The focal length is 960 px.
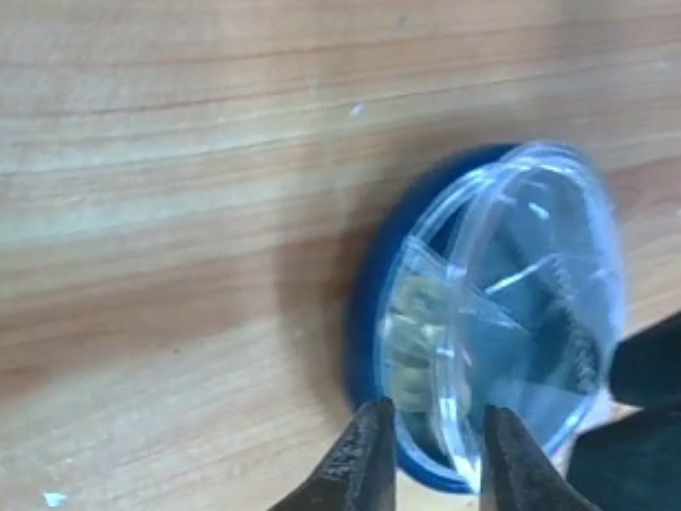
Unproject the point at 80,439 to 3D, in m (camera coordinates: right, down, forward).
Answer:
(-0.044, 0.032, 0.166)

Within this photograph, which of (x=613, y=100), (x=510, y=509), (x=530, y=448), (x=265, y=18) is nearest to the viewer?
(x=510, y=509)

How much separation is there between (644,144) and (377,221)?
0.085m

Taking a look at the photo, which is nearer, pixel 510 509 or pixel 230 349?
pixel 510 509

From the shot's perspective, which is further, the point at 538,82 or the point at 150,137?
the point at 538,82

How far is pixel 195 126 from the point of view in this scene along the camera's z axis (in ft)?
0.552

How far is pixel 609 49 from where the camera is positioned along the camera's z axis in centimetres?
22.4

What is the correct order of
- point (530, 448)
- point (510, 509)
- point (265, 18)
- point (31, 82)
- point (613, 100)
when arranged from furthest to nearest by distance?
1. point (613, 100)
2. point (265, 18)
3. point (31, 82)
4. point (530, 448)
5. point (510, 509)

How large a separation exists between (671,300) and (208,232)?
5.61 inches

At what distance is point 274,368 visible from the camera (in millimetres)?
185

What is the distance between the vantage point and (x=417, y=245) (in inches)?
7.22

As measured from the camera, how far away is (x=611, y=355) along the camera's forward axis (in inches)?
8.34

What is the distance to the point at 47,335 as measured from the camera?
0.524ft

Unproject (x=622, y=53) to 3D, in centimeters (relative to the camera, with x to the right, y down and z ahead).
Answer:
(6.8, -4.9, 22.7)

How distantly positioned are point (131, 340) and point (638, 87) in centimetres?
13.9

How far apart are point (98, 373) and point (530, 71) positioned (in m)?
0.112

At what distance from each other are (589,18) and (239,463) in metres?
0.127

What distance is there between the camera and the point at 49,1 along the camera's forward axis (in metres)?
0.152

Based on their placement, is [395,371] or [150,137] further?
[395,371]

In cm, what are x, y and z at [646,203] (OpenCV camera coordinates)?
(8.0, -1.4, 24.2)

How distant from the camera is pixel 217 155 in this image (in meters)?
0.172

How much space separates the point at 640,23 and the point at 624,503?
0.124 m

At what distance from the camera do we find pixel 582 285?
0.677ft
